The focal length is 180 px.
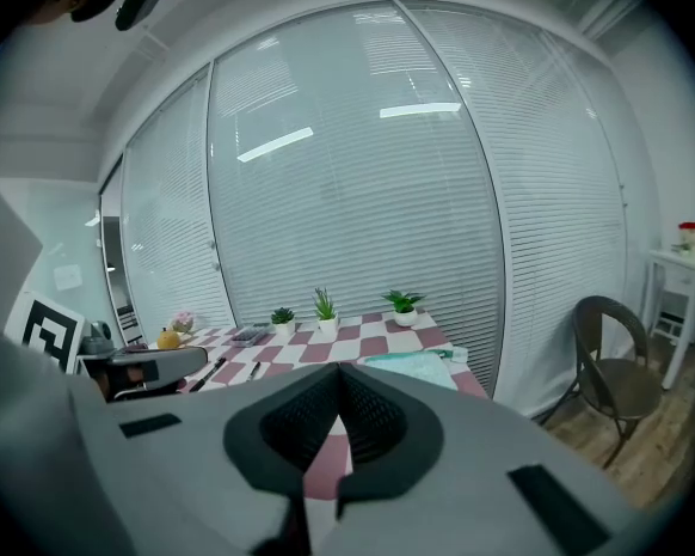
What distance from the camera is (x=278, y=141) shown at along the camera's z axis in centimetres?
56.3

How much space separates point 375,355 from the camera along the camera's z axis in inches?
14.03

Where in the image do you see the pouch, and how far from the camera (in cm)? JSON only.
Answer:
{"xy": [408, 364], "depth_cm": 28.1}

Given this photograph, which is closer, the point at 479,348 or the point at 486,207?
the point at 486,207

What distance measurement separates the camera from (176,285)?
0.737m

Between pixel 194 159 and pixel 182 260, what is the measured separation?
499 mm

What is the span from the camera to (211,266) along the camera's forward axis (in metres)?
0.676

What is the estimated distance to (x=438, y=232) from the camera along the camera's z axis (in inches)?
21.51

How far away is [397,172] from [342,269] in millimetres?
371

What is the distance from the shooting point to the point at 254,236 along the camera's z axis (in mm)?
640

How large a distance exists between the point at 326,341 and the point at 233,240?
55.5 centimetres

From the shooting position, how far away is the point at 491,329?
57.6 cm

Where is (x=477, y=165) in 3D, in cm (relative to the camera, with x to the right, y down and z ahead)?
(43.7, -37.6, 47.7)

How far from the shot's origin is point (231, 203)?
2.068 feet

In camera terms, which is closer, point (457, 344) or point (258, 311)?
point (457, 344)

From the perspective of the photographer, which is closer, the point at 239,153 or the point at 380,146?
the point at 380,146

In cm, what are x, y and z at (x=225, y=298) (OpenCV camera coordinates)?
(-51.8, 8.6, 67.4)

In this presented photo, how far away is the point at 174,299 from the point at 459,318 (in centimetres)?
135.7
